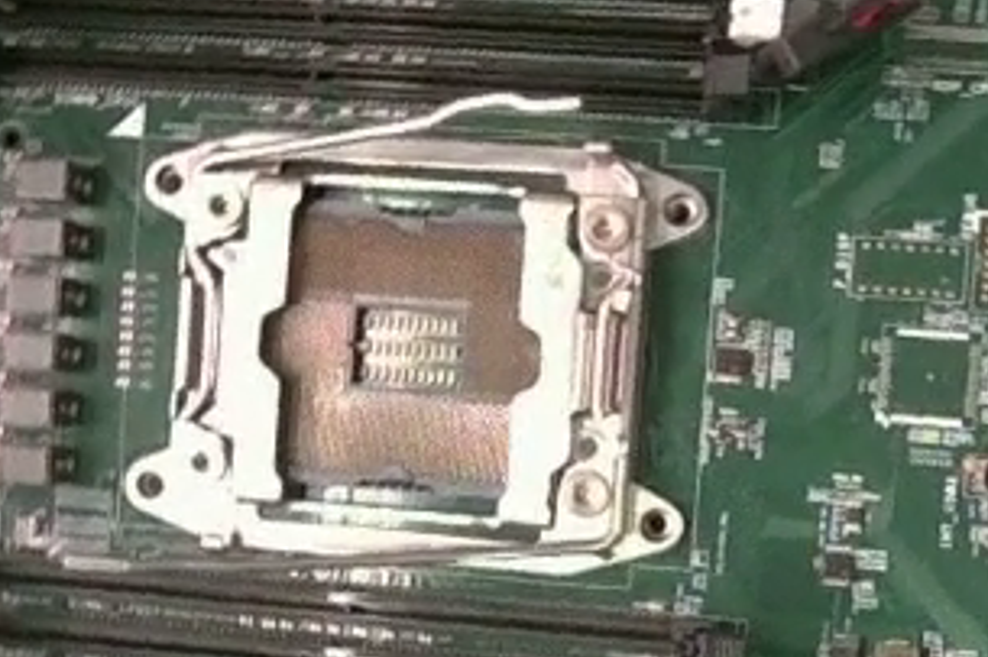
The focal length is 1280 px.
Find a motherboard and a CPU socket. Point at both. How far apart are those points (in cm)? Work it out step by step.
Motherboard: at (299, 435), depth ≈ 23.1 cm
CPU socket: at (409, 344), depth ≈ 23.0 cm
Offset across the image ≈ 2.6 cm
Depth offset = 23.1 - 23.0 = 0.1 cm
Total distance = sqrt(offset across the image^2 + depth offset^2) = sqrt(2.6^2 + 0.1^2) = 2.6 cm
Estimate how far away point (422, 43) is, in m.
0.227
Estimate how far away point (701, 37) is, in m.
0.223
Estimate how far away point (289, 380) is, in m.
0.231
